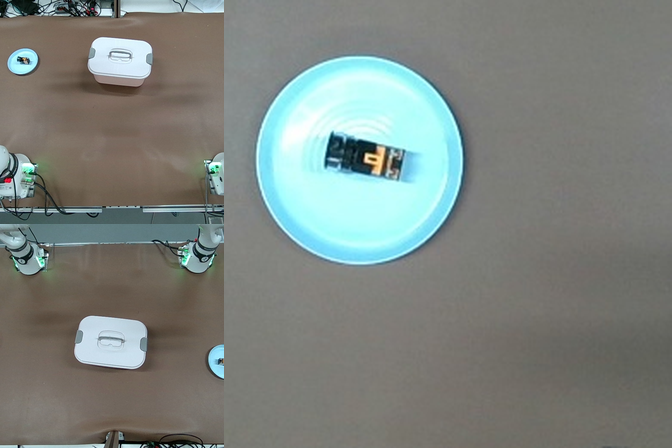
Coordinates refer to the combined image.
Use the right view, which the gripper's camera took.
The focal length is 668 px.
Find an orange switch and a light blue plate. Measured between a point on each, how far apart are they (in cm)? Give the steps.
Orange switch: pixel (370, 158), depth ≈ 57.5 cm
Light blue plate: pixel (303, 201), depth ≈ 61.5 cm
Difference in the image plane ≈ 7.5 cm
Depth difference = 61.5 − 57.5 = 4.0 cm
Straight-line distance = √(difference in the image plane² + depth difference²) = √(7.5² + 4.0²) = 8.5 cm
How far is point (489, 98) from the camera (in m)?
0.608
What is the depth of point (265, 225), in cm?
62.2
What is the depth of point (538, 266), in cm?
62.0
